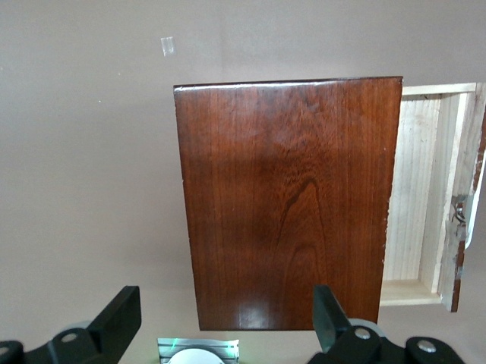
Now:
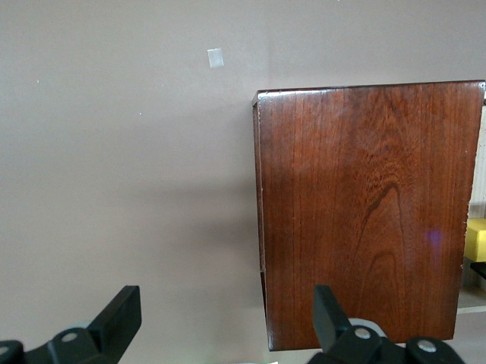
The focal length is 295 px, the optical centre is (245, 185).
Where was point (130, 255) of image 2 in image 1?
[97, 235]
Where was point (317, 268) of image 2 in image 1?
[239, 257]
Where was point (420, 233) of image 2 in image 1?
[340, 228]
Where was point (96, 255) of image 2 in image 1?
[65, 234]
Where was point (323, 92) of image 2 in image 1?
[237, 87]
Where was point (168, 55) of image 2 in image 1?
[122, 44]
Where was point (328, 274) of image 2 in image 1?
[251, 263]
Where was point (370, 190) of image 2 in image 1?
[289, 184]
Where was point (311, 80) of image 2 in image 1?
[265, 68]
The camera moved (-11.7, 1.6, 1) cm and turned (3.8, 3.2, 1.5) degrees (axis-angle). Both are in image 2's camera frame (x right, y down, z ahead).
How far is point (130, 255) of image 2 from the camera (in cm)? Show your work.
In image 1: (97, 235)
Lens distortion: small
Corrected for the turn = (97, 235) rotated by (-3.8, -3.2, -1.5) degrees = (75, 262)
Parallax in x = 75 - 130 = -55 px
Pixels from centre = 75 - 245 = -170 px
Depth = (focal length * move right - pixels from centre * move ahead) / parallax = (295 * (-11.7) - (-170) * 1) / (-55) = (-3451.5 - (-170)) / (-55) = -3281.5 / (-55) = 59.7 cm
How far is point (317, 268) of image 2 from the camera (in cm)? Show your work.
In image 1: (239, 257)
Lens distortion: small
Corrected for the turn = (239, 257) rotated by (-3.8, -3.2, -1.5) degrees = (224, 279)
Parallax in x = 224 - 317 = -93 px
Pixels from centre = 224 - 245 = -21 px
Depth = (focal length * move right - pixels from centre * move ahead) / parallax = (295 * (-11.7) - (-21) * 1) / (-93) = (-3451.5 - (-21)) / (-93) = -3430.5 / (-93) = 36.9 cm
